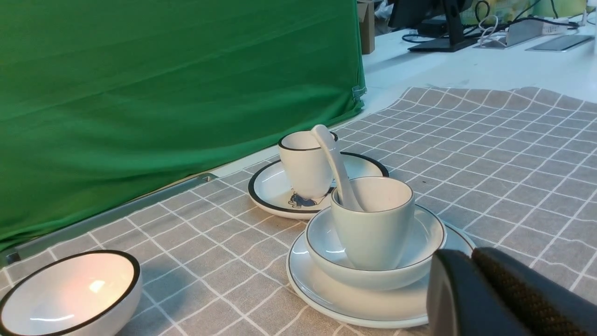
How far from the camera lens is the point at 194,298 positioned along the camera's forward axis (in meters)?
0.402

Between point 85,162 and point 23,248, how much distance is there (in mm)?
126

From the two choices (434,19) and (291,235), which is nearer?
(291,235)

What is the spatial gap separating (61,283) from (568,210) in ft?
1.739

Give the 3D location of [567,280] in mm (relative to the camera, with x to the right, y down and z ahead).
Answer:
(238, 96, 376)

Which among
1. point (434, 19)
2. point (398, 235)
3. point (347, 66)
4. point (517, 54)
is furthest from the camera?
point (434, 19)

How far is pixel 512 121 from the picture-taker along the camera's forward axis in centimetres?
75.8

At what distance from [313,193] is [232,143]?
22.8 centimetres

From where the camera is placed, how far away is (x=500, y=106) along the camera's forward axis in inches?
32.83

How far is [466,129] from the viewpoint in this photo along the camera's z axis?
742 millimetres

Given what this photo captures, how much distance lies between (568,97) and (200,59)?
0.682m

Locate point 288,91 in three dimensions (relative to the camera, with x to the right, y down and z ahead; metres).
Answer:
(-0.022, -0.150, 0.771)

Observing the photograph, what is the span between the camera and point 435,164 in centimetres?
62.7

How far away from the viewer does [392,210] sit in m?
0.340

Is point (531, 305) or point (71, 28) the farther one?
point (71, 28)

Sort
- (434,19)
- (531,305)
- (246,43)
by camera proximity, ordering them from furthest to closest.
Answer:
(434,19) → (246,43) → (531,305)

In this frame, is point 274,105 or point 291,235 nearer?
point 291,235

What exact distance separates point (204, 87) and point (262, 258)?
1.057ft

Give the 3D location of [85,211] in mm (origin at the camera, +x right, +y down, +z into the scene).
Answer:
(-288, 51, 568)

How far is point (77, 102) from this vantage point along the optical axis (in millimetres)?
537

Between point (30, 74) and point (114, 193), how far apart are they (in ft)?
0.600

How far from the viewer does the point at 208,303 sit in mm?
395

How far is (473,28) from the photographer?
1.805 metres
